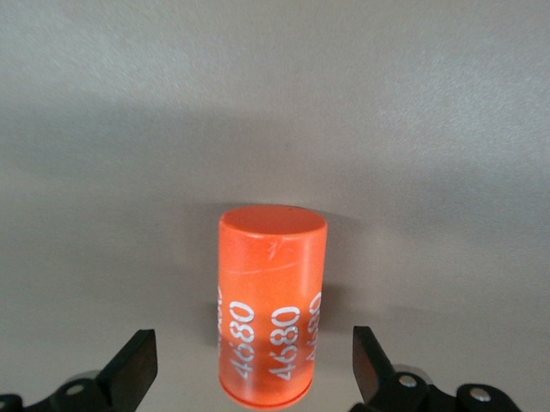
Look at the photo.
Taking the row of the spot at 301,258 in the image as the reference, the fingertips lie below it.
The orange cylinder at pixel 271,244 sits 6.2 centimeters from the gripper's fingertips.
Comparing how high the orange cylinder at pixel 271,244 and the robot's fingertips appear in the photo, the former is higher.
